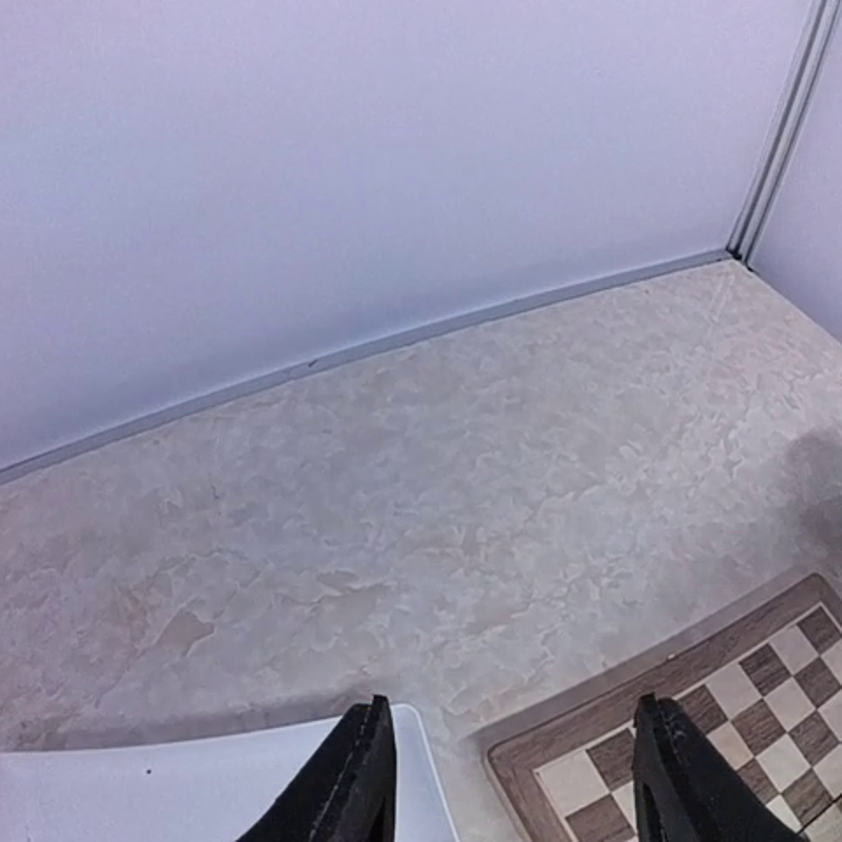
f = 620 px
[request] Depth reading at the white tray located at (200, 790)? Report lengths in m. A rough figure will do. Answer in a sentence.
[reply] From the viewpoint of this photo, the white tray is 0.29m away.
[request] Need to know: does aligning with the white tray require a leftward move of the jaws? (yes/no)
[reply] yes
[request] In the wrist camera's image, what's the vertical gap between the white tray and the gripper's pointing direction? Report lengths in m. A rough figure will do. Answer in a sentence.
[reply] To bring the jaws onto the white tray vertically in the wrist view, the gripper should travel 0.23m down.
